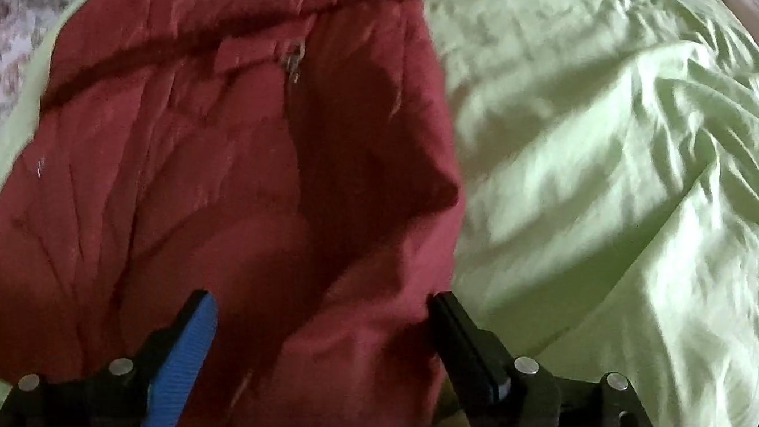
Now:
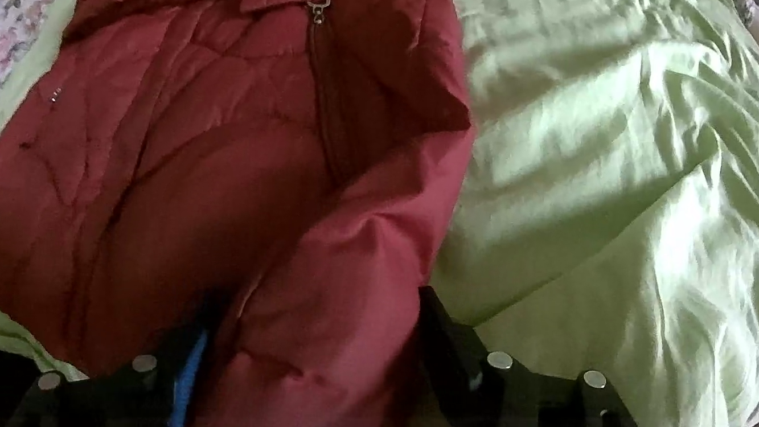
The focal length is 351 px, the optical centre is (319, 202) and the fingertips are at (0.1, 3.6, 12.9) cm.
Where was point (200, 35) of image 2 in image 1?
[176, 100]
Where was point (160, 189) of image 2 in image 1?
[157, 279]
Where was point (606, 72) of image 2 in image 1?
[597, 99]
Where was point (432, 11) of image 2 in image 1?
[411, 61]
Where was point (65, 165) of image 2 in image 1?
[58, 244]
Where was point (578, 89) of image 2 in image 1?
[570, 124]
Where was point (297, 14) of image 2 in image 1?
[272, 73]
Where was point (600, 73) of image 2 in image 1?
[591, 101]
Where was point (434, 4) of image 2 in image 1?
[412, 50]
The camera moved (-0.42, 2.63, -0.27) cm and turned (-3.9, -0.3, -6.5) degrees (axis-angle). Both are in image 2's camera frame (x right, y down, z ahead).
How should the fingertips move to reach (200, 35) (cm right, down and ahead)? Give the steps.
Match in image 1: (176, 100)
Lens distortion: too large to triangulate
Estimated depth ≈ 25.5 cm
Right of the camera ≈ -9.8 cm
Down from the camera ≈ -13.8 cm
Offset = (right, down, depth) - fingertips = (-9.8, -13.8, 25.5) - (0.1, 3.6, 12.9) = (-9.9, -17.4, 12.6) cm
Would the fingertips close on that exact spot? no
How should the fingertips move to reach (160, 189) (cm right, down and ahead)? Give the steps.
Match in image 1: (157, 279)
Lens distortion: too large to triangulate
Estimated depth ≈ 17.9 cm
Right of the camera ≈ -8.7 cm
Down from the camera ≈ -0.7 cm
Offset = (right, down, depth) - fingertips = (-8.7, -0.7, 17.9) - (0.1, 3.6, 12.9) = (-8.8, -4.3, 5.0) cm
Would the fingertips close on that exact spot? no
